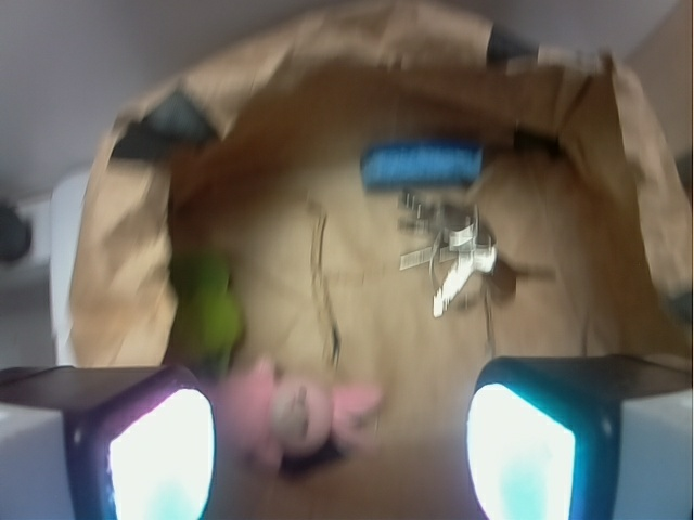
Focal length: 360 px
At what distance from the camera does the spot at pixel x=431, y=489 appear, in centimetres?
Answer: 20
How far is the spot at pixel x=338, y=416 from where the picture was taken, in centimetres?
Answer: 19
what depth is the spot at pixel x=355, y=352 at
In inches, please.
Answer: 9
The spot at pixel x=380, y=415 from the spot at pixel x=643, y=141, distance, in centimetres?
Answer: 19
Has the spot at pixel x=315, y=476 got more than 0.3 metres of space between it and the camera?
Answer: no
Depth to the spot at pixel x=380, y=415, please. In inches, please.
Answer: 8
